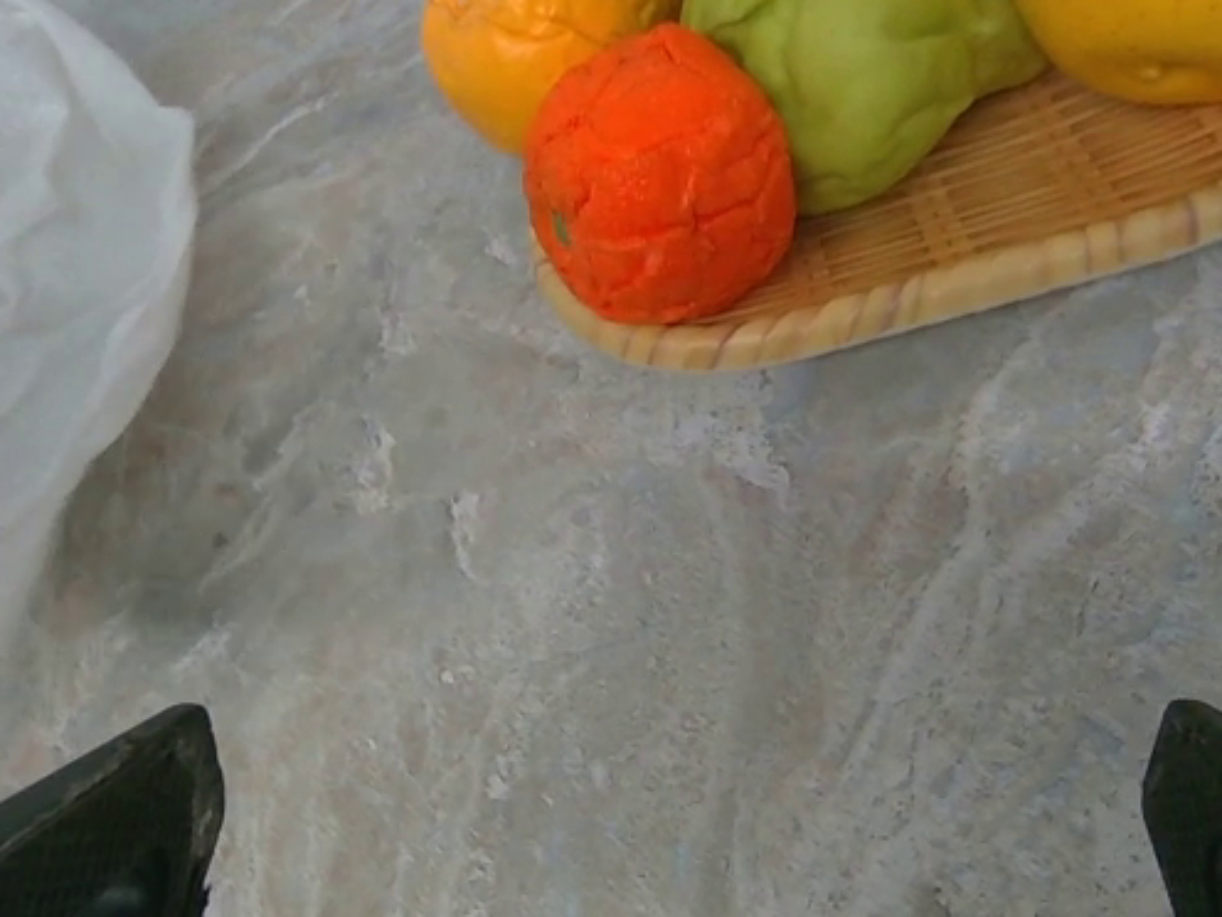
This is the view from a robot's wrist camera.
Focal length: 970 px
- Quick check: width of the pebbled red-orange fruit at (656, 171)?
- 58 mm
- What's the camera's distance to the tray at (1026, 257)?
- 197 mm
- distance camera the smooth green pear at (856, 38)
- 199 mm
